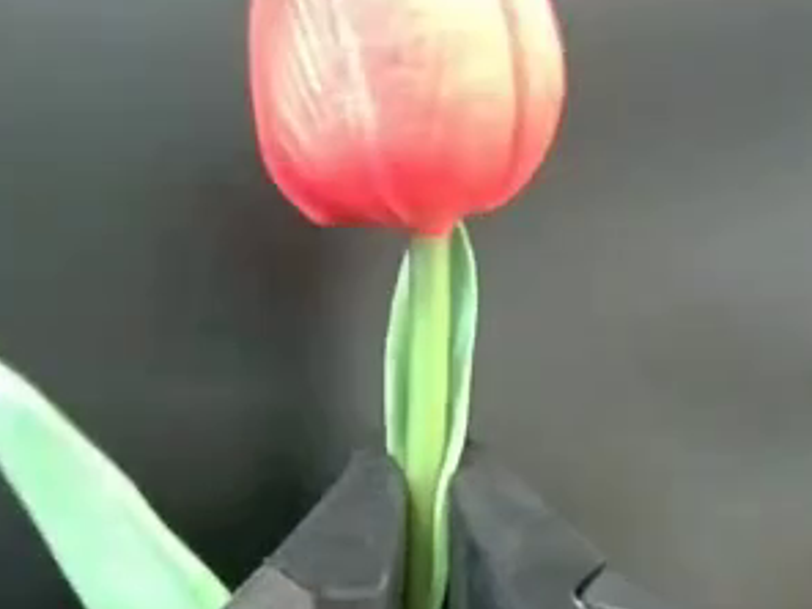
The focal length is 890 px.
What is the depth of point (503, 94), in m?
0.093
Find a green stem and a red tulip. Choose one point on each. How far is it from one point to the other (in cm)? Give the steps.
Green stem: pixel (426, 256), depth ~ 10.4 cm
Red tulip: pixel (404, 28), depth ~ 9.1 cm
Difference in the image plane ~ 2.3 cm
Depth difference = 10.4 - 9.1 = 1.3 cm
Straight-line distance = sqrt(difference in the image plane**2 + depth difference**2) = sqrt(2.3**2 + 1.3**2) = 2.6 cm
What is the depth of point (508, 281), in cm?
14.6
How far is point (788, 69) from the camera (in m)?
0.164
